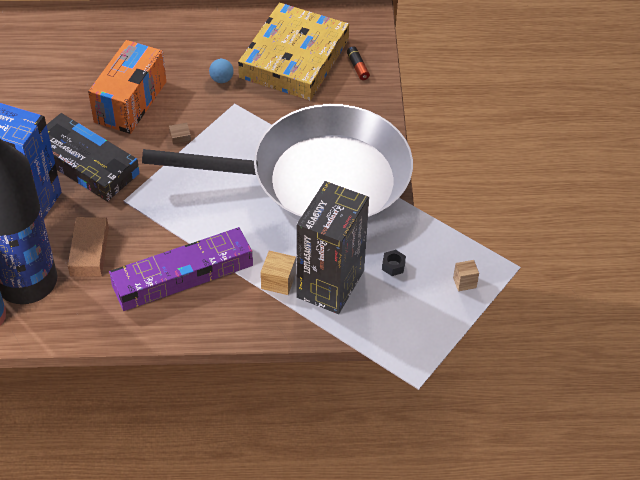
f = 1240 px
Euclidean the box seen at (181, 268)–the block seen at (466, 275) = 0.4 m
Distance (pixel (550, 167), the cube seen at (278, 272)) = 1.4 m
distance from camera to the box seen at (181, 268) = 1.7 m
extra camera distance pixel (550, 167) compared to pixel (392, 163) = 1.1 m
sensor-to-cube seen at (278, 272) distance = 1.7 m
